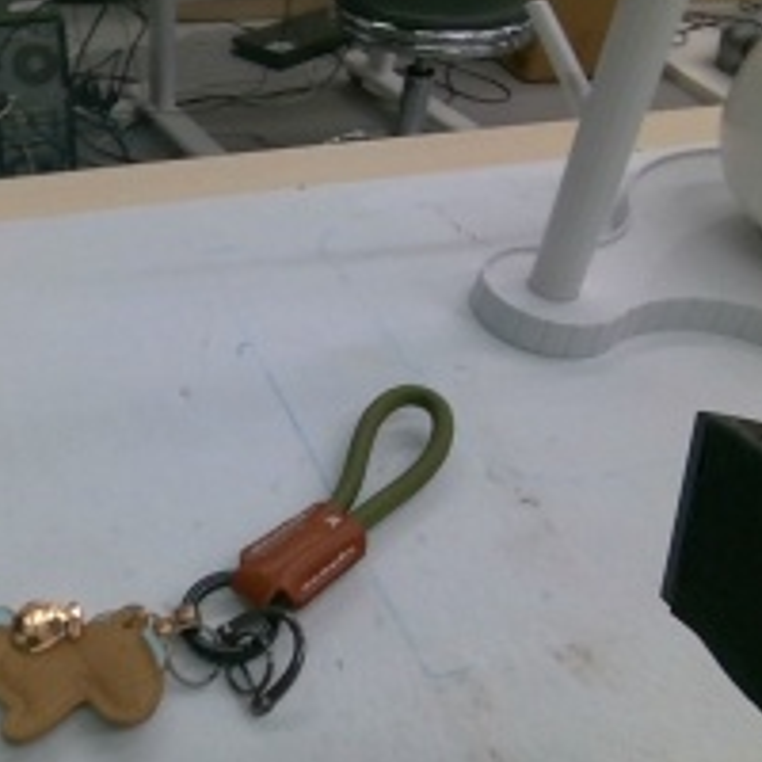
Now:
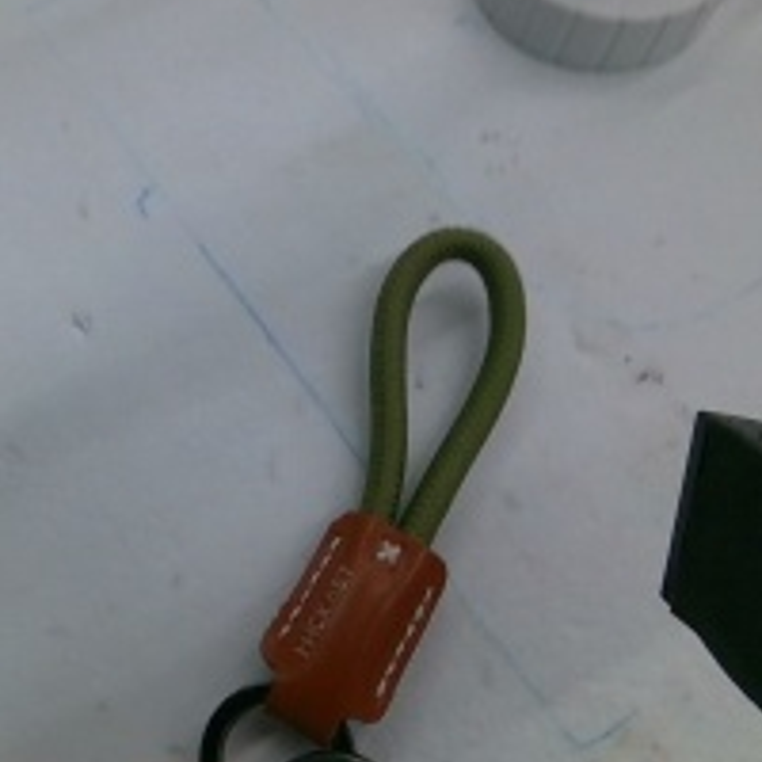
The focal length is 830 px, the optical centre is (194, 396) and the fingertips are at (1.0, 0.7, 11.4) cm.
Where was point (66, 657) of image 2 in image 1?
[116, 540]
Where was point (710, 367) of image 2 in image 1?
[570, 506]
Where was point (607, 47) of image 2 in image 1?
[540, 337]
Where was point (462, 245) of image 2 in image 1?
[422, 396]
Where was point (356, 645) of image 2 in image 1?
[295, 557]
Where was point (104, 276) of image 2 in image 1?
[205, 375]
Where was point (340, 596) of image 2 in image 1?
[296, 533]
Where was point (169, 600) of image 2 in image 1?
[190, 532]
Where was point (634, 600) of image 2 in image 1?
[488, 609]
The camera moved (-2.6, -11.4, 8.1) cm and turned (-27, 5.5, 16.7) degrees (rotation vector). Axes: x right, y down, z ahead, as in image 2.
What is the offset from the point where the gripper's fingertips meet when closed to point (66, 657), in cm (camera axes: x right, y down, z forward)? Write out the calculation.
In image 1: (116, 540)
Lens distortion: small
With the camera's turn undone = (116, 540) rotated by (27, -5.5, -16.7) degrees = (19, 174)
Parallax in y = 174 - 657 = -483 px
Pixels from centre = 174 - 396 = -222 px
Depth = (focal length × move down - pixels from centre × move ahead) / parallax = (830 × (-11.4) - (-222) × 8.1) / (-483) = (-9462 - (-1798.2)) / (-483) = -7663.8 / (-483) = 15.9 cm
Right of the camera = (x - centre x) × depth / focal length = (66 - 194) × 15.9 / 830 = -2.5 cm
Down from the camera = (y - centre y) × depth / focal length = (657 - 396) × 15.9 / 830 = 5.0 cm
Offset = (right, down, depth) - fingertips = (-2.5, 5.0, 15.9) - (1.0, 0.7, 11.4) = (-3.5, 4.3, 4.5) cm
Between the fingers? no
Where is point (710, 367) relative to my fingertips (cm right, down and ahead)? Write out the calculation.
In image 1: (570, 506)
Lens distortion: small
With the camera's turn undone = (570, 506) rotated by (27, -5.5, -16.7) degrees = (461, 2)
Parallax in y = 2 - 367 = -365 px
Pixels from centre = 2 - 396 = -394 px
Depth = (focal length × move down - pixels from centre × move ahead) / parallax = (830 × (-11.4) - (-394) × 8.1) / (-365) = (-9462 - (-3191.4)) / (-365) = -6270.6 / (-365) = 17.2 cm
Right of the camera = (x - centre x) × depth / focal length = (710 - 194) × 17.2 / 830 = 10.7 cm
Down from the camera = (y - centre y) × depth / focal length = (367 - 396) × 17.2 / 830 = -0.6 cm
Offset = (right, down, depth) - fingertips = (10.7, -0.6, 17.2) - (1.0, 0.7, 11.4) = (9.7, -1.3, 5.8) cm
Between the fingers? no
